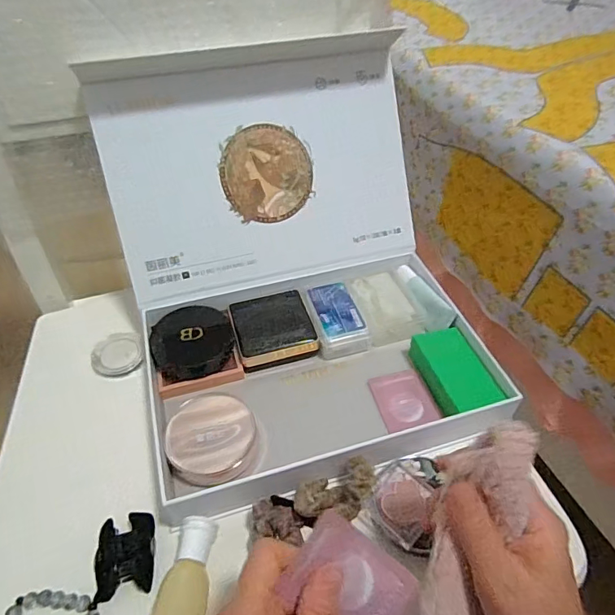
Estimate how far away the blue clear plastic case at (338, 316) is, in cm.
46.9
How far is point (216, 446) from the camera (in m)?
0.368
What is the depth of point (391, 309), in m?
0.474
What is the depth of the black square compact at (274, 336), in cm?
46.8
